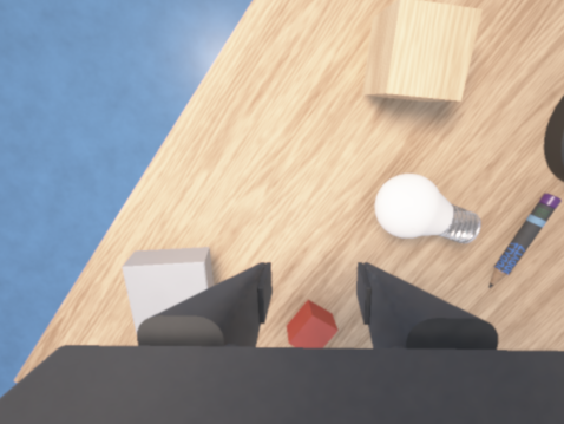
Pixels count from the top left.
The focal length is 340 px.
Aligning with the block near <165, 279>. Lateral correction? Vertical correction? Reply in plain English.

It needs 10.4 cm left and 4.1 cm down.

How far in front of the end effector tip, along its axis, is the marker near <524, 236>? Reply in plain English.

Approximately 14.5 cm.

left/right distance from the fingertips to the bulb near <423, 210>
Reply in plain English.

Looks like 7.2 cm right.

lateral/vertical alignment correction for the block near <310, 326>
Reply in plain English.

0.2 cm left and 9.3 cm down.

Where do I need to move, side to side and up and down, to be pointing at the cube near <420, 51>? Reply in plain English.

5.8 cm right and 10.1 cm up.

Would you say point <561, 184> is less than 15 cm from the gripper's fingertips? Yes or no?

No.

